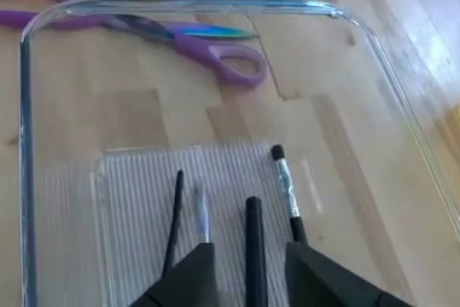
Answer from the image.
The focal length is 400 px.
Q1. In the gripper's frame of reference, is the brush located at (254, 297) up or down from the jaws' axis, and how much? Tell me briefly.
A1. You'd move 2.9 inches down.

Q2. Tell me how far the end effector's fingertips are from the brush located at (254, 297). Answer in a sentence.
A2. Right now, the brush located at (254, 297) is 4.6 inches from the gripper tips.

